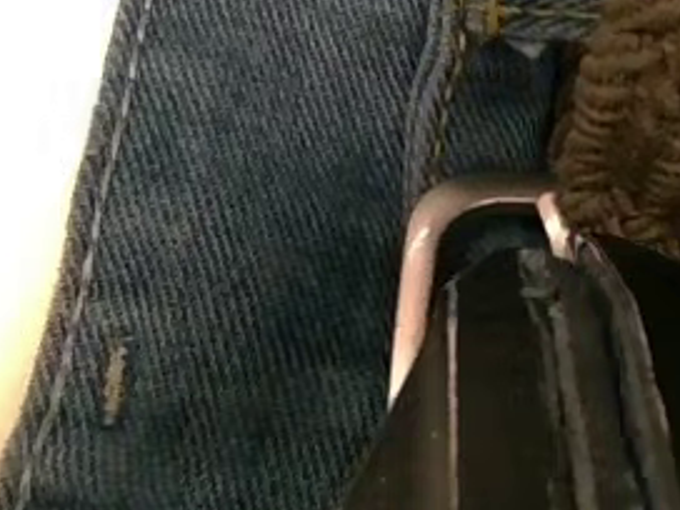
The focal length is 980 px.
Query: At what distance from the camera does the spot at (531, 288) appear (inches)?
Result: 2.9 in
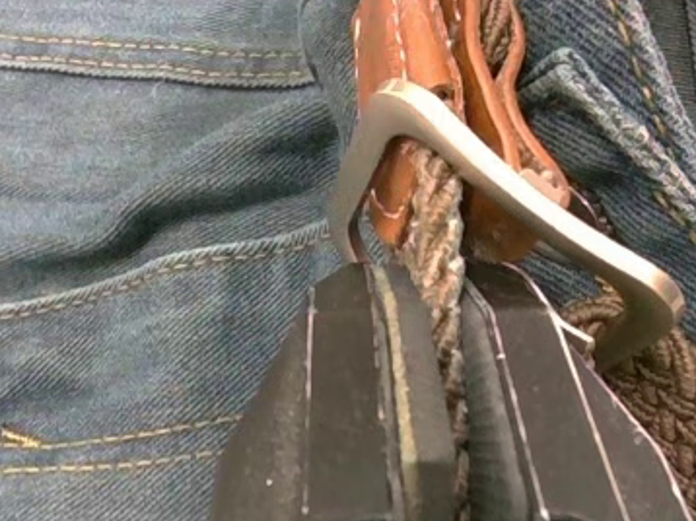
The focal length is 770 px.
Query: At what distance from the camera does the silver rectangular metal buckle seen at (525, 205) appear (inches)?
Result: 3.1 in
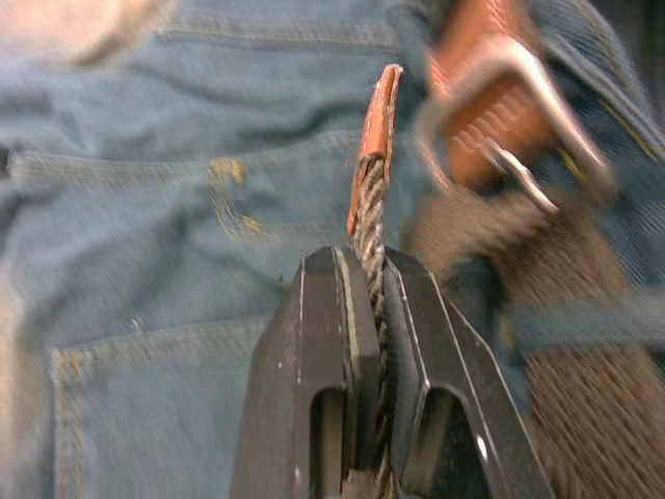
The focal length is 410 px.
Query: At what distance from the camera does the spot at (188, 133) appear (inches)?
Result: 8.3 in
